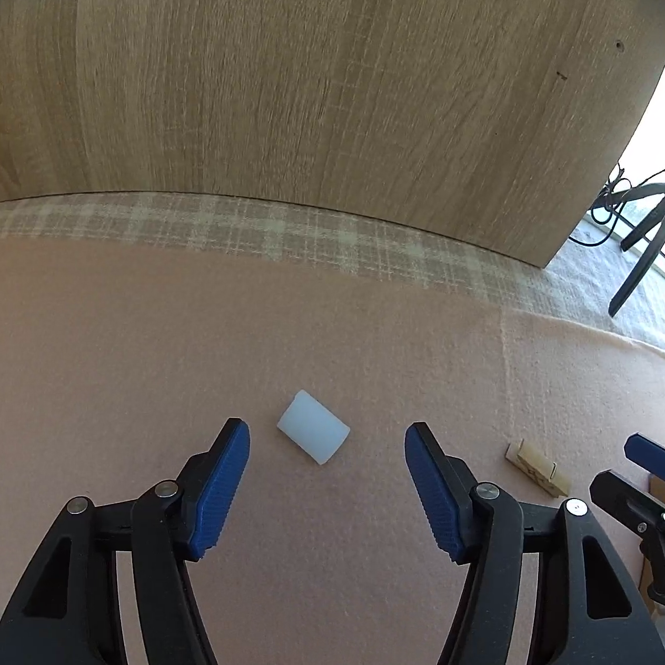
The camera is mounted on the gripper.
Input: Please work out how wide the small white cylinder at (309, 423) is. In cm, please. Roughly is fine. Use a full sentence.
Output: The span of the small white cylinder at (309, 423) from edge to edge is 3 centimeters.
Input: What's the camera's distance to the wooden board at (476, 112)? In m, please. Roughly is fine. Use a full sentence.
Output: The distance between the lens and the wooden board at (476, 112) is 0.13 meters.
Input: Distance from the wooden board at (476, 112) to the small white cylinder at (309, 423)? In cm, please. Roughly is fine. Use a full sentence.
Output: The 3D distance between the small white cylinder at (309, 423) and the wooden board at (476, 112) comes to 18 centimeters.
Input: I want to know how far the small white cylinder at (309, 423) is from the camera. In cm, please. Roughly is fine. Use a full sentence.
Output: The small white cylinder at (309, 423) lies at roughly 14 centimeters from the camera.
